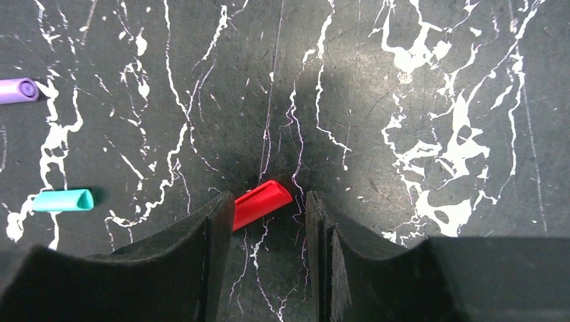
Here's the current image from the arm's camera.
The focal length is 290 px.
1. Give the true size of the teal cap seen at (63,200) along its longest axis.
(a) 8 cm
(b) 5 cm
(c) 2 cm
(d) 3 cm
(d)
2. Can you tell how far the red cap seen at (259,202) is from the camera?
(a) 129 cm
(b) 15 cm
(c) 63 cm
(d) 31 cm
(b)
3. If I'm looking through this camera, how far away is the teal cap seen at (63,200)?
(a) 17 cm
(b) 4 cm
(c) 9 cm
(a)
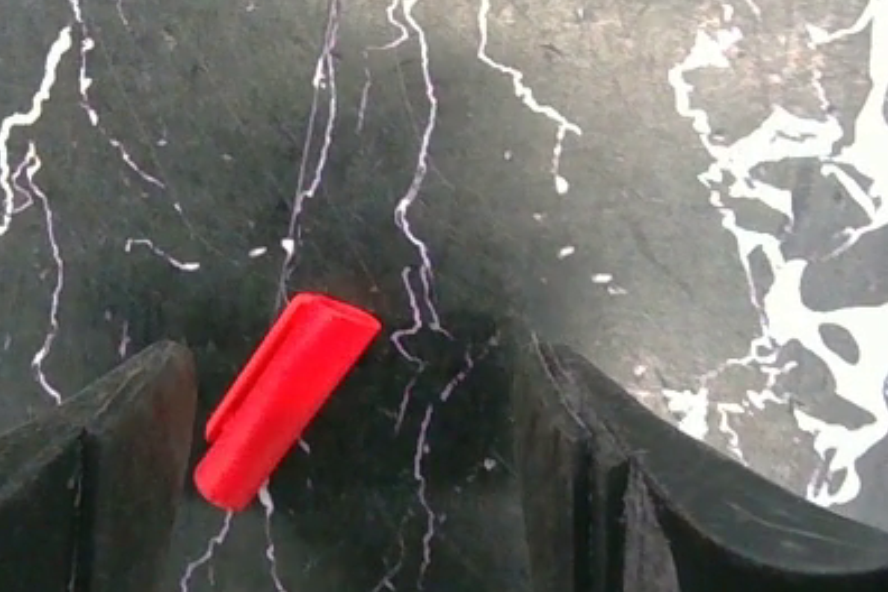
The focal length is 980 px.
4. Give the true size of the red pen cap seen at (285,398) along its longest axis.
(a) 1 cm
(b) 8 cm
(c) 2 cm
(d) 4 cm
(d)
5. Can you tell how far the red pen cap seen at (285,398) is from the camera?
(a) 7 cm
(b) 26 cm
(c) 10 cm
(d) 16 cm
(d)
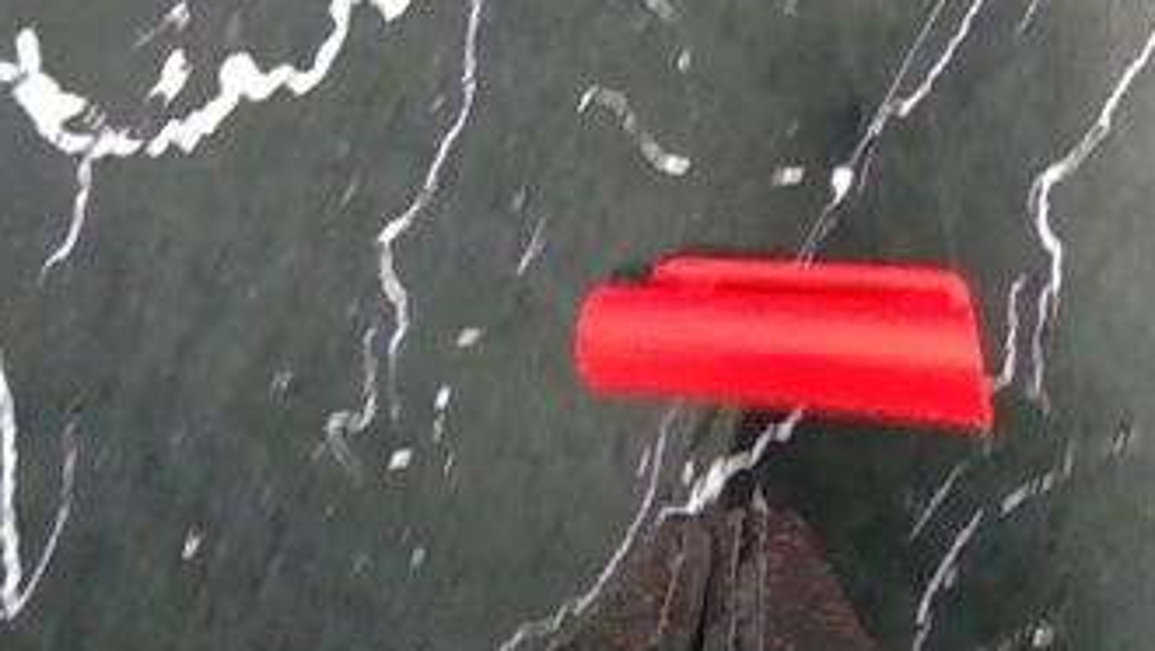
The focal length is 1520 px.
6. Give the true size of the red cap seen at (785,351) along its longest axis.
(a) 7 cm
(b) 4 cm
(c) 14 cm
(b)
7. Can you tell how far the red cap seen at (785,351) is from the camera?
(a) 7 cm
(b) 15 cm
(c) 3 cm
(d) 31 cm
(b)
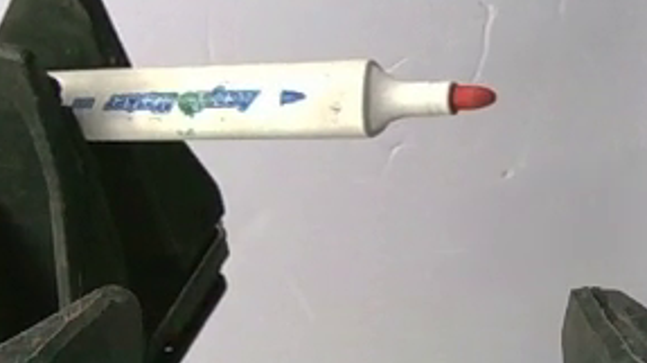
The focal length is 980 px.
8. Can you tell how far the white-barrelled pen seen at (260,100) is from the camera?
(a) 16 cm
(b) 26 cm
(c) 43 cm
(a)
